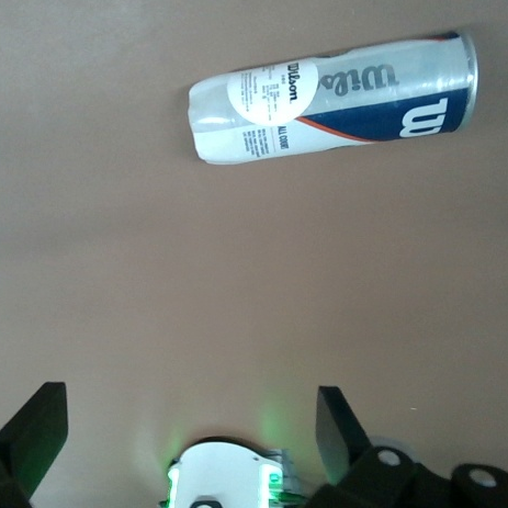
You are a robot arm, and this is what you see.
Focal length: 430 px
What lateral and vertical jog brings the TCP onto the line toward the can near (x=407, y=88)?
a. left by 14.5 cm / up by 16.5 cm
b. left by 14.5 cm / down by 16.5 cm
c. right by 14.5 cm / up by 16.5 cm
d. right by 14.5 cm / down by 16.5 cm
Answer: c.
What is the forward (approach-axis) distance from the jaw tips to the can near (x=407, y=88)?
a. 5.3 cm
b. 15.4 cm
c. 26.2 cm
d. 9.1 cm
Answer: b.
